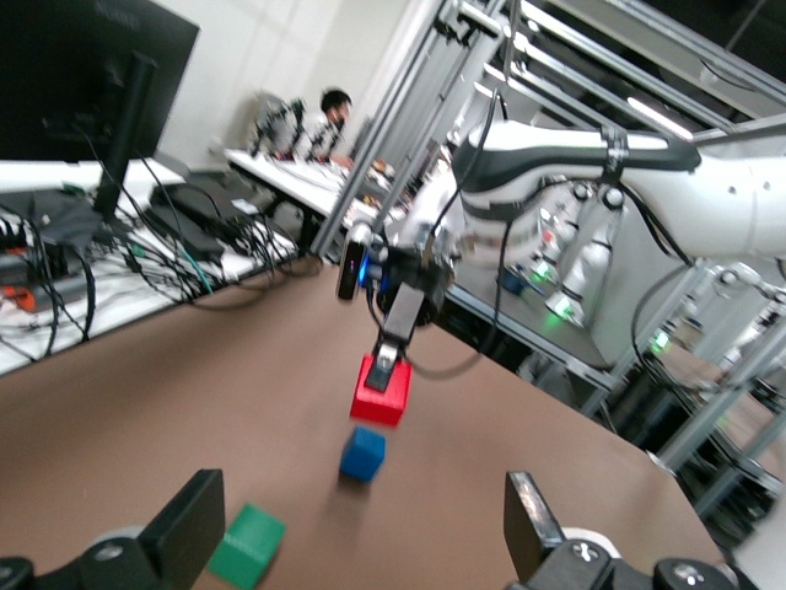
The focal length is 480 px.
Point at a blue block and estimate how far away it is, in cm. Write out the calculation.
Location: (364, 451)
Edge pixels: (354, 477), (373, 431)
Size in pixels = √((373 - 354)² + (477 - 431)²) = 50 px
Actual size ≈ 7.2 cm
Distance from the camera = focal length · actual size / size in pixels = 480 · 7.2 / 50 = 69.1 cm
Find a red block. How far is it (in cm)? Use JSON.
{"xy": [372, 406], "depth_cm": 57.7}
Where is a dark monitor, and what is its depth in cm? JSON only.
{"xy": [91, 68], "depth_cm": 80.7}
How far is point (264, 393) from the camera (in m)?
0.76
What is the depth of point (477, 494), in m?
0.81
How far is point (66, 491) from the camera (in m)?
0.47
